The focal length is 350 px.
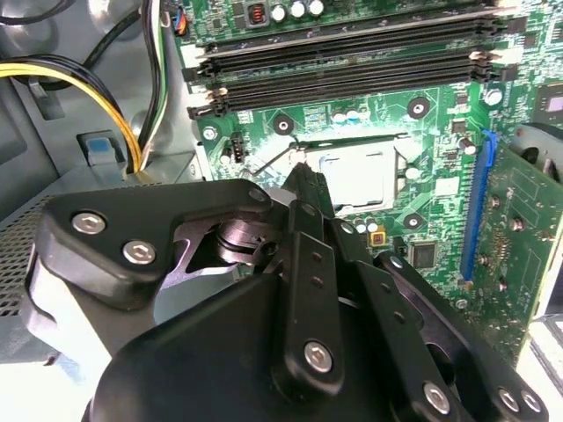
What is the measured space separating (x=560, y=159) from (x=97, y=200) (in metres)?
0.171

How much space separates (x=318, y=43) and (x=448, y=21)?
6.0cm

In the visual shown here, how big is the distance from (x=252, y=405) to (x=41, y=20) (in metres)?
0.227

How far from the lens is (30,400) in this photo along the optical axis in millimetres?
103

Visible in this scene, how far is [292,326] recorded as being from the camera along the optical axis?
0.221ft

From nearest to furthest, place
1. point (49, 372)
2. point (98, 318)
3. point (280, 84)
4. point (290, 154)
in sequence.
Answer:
point (98, 318) → point (49, 372) → point (280, 84) → point (290, 154)

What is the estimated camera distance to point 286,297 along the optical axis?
0.253 feet

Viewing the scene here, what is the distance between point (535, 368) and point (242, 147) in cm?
23.6

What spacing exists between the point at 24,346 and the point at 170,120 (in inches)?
5.79

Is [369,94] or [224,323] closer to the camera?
[224,323]

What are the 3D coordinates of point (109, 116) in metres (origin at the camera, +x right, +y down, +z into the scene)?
(-0.106, -0.057, 0.214)

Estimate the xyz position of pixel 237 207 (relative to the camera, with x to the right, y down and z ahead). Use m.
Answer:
(-0.013, -0.001, 0.104)

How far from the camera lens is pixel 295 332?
0.217ft

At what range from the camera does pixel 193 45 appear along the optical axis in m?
0.180

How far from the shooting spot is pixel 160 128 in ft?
0.705

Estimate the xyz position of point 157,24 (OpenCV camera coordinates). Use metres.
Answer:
(-0.061, -0.092, 0.171)

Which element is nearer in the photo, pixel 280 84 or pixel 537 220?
pixel 537 220

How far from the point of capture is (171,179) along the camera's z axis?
7.39 inches

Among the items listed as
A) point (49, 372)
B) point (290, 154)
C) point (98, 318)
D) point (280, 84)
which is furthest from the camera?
point (290, 154)

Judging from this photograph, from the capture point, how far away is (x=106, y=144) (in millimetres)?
222

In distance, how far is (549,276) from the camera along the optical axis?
15.7cm

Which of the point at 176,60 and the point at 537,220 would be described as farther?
the point at 176,60

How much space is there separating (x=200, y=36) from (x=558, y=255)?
0.651ft
